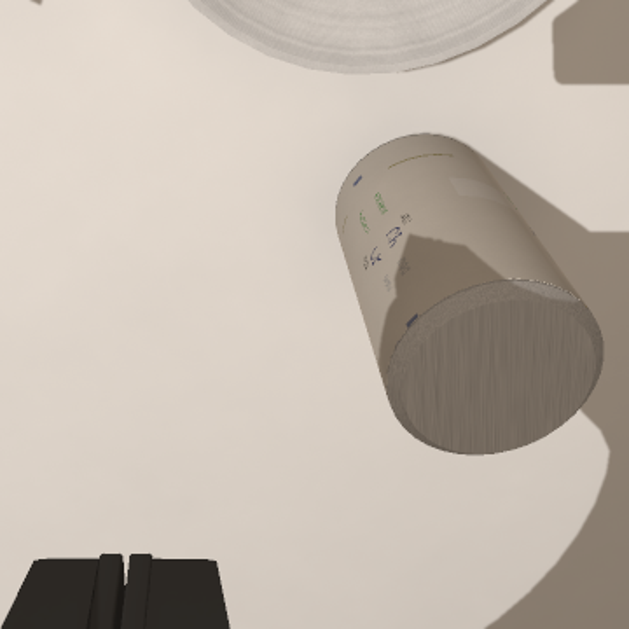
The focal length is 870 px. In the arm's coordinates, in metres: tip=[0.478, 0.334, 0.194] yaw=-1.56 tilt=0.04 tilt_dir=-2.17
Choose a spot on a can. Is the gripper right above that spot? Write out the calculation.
Can: at (462, 301)
Where the gripper would land: (172, 4)
Gap right in the picture ~ 0.084 m
Gap up in the picture ~ -0.054 m
Picture right, in the arm's axes = (cos(yaw), sin(yaw)) = (cos(-1.56), sin(-1.56)) = (0.011, -1.000)
Picture up, in the arm's axes = (-sin(yaw), cos(yaw)) = (1.000, 0.011)
Move = gap right * picture right + gap up * picture up = 0.084 * (0.011, -1.000) + (-0.054) * (1.000, 0.011) = (-0.053, -0.085) m
Target = tip + move = (0.478, 0.334) + (-0.053, -0.085) = (0.425, 0.249) m
Distance to move = sqrt((-0.053)**2 + (-0.085)**2) = 0.100 m
Lined up (within 0.02 m)? 0.100 >= 0.02, so no
